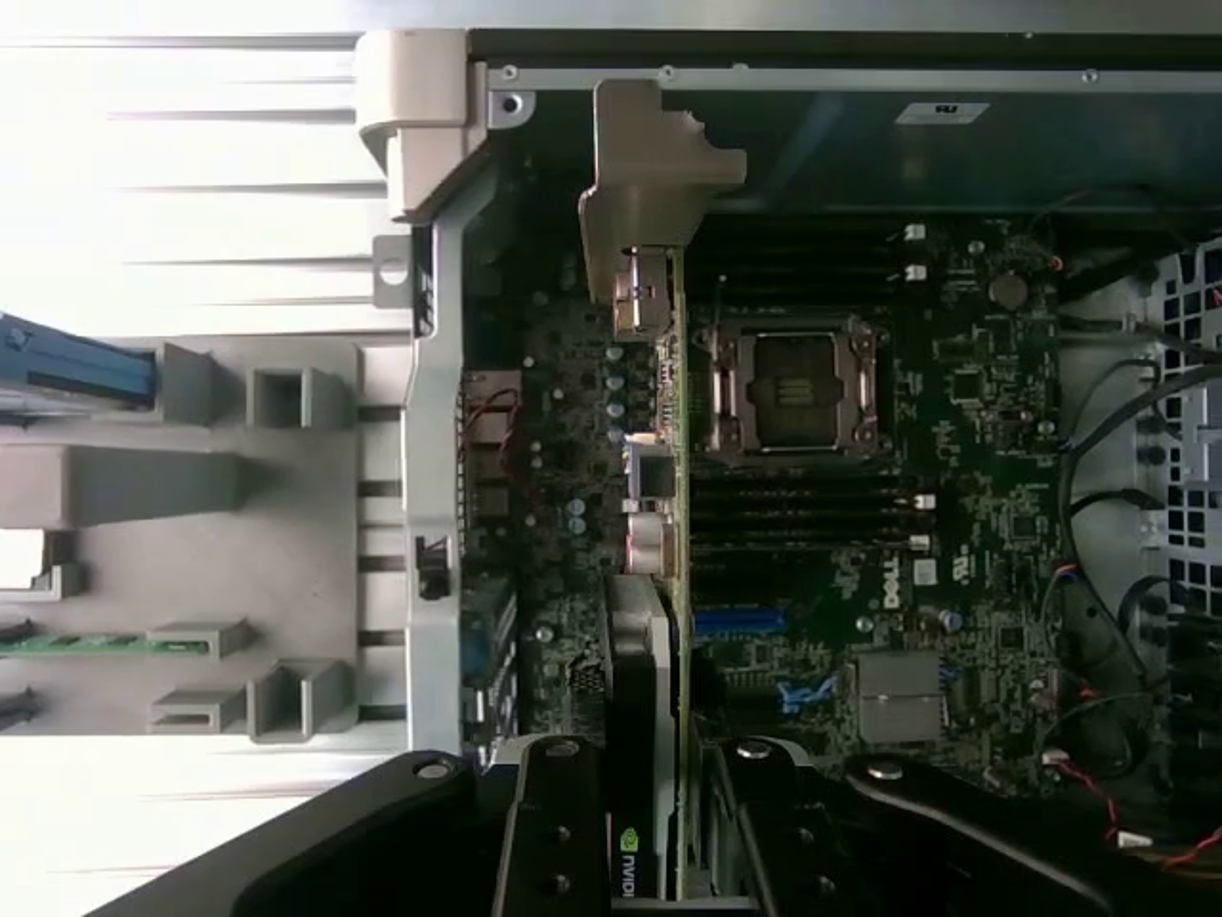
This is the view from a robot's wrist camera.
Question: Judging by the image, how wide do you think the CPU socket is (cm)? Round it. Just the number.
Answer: 8

